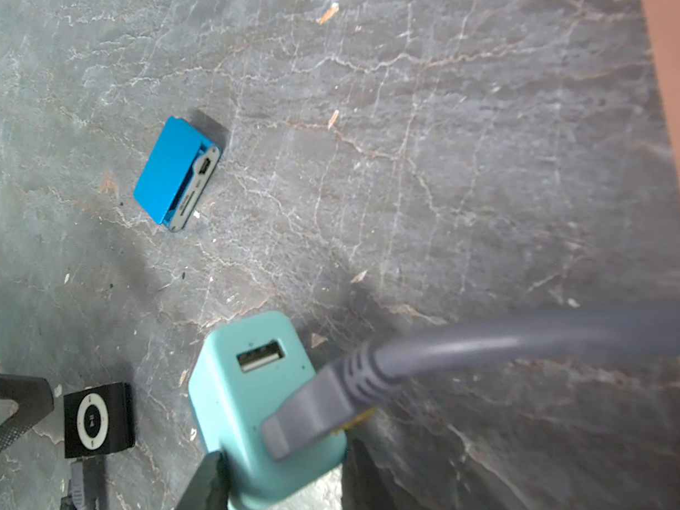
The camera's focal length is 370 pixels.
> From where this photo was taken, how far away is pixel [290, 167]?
5.7 inches.
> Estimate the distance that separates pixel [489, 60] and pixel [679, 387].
3.5 inches.
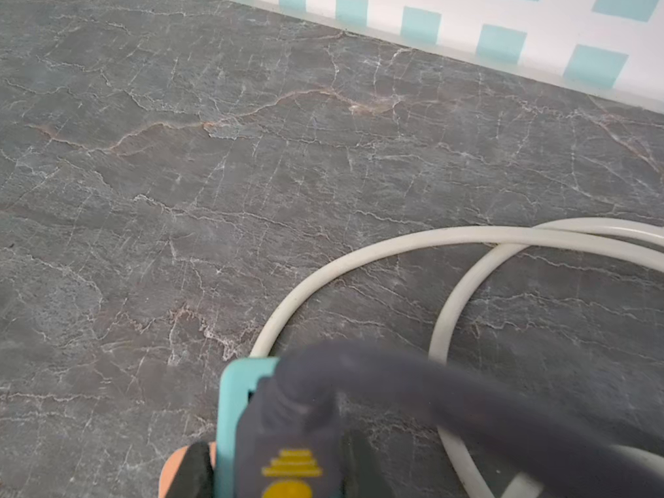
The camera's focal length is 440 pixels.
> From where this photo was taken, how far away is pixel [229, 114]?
11.3 inches.
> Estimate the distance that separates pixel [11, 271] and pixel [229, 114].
6.3 inches.
